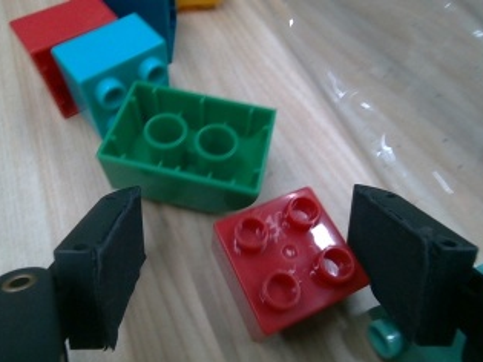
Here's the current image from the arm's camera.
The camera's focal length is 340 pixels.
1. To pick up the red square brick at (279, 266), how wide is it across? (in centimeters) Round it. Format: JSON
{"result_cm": 3}
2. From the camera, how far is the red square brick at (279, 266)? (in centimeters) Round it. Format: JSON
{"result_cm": 9}
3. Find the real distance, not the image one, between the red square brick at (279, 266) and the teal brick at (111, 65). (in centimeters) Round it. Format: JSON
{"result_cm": 8}
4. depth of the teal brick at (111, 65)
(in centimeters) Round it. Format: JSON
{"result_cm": 10}
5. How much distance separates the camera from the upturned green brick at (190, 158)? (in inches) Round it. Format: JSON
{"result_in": 4}
